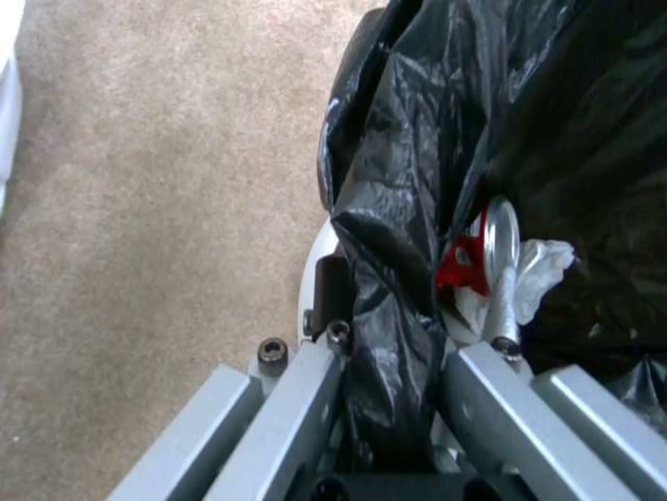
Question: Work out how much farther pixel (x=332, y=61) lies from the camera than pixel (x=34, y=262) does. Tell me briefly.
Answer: 16.6 cm farther.

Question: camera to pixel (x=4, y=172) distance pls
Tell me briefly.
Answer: The camera is 35.9 cm from pixel (x=4, y=172).

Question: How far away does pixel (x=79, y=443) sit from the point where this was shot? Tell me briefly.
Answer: It's 32.9 cm away.

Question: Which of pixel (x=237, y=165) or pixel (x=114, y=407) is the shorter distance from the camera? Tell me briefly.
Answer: The nearer one is pixel (x=114, y=407).

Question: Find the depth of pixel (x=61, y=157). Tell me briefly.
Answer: The camera is 40.0 cm from pixel (x=61, y=157).

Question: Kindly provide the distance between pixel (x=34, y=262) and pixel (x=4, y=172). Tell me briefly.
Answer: 7.8 cm or so.

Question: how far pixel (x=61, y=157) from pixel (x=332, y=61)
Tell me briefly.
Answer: About 37.4 cm apart.

